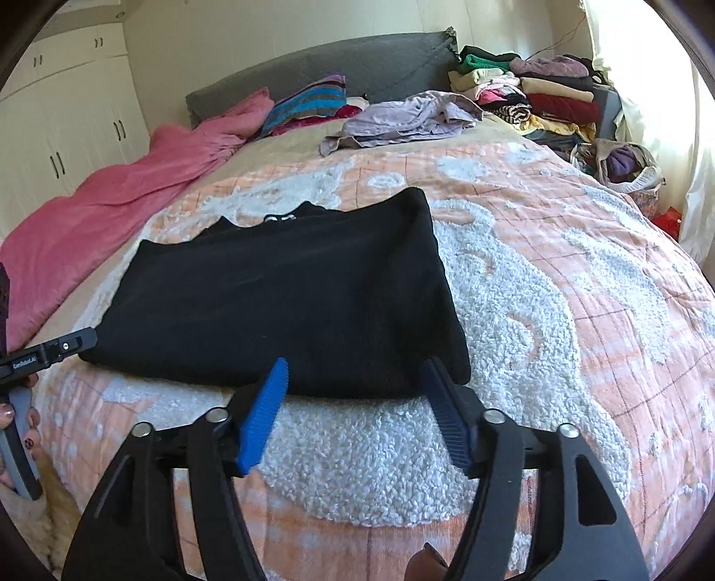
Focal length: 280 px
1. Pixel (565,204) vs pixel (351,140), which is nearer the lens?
pixel (565,204)
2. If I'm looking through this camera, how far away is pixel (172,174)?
approx. 30.9 inches
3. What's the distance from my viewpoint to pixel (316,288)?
approx. 8.4 inches
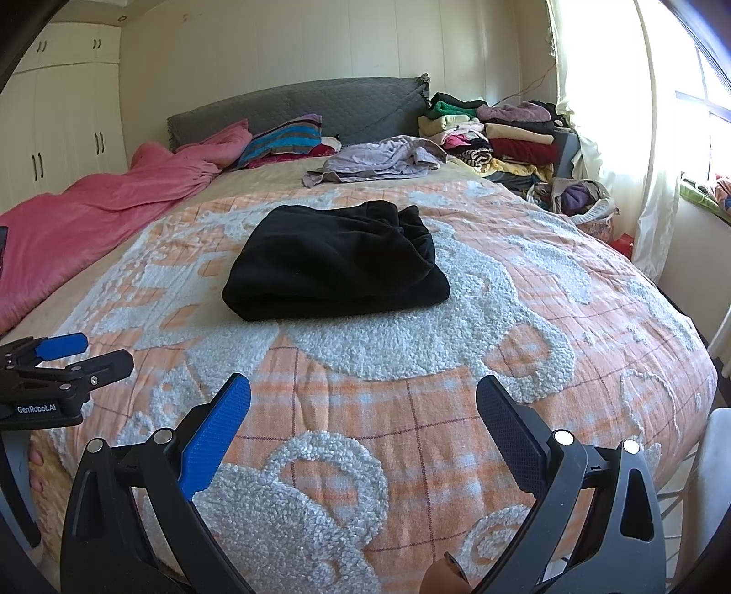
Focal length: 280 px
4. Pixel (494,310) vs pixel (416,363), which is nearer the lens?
pixel (416,363)
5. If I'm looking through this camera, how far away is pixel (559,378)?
approx. 6.6 inches
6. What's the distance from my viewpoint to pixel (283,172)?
approx. 46.2 inches
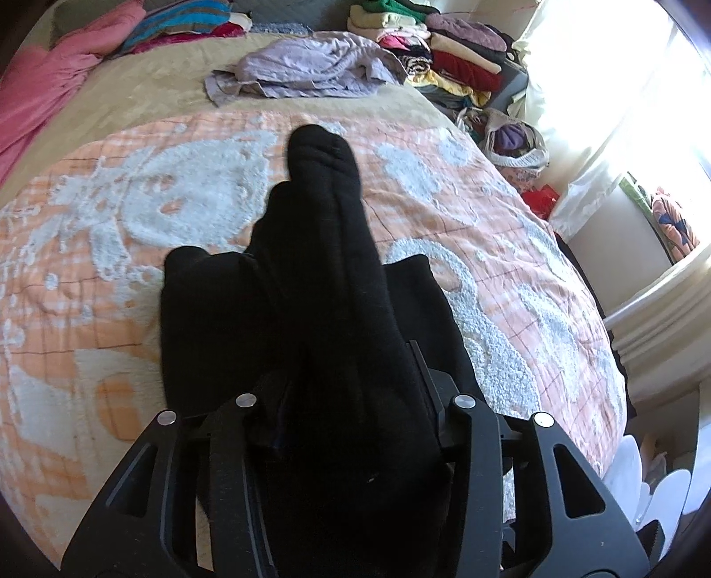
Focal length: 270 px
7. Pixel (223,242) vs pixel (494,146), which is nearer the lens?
pixel (223,242)
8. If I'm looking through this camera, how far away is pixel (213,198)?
approx. 10.3 inches
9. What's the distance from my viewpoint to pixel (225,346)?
approx. 5.8 inches
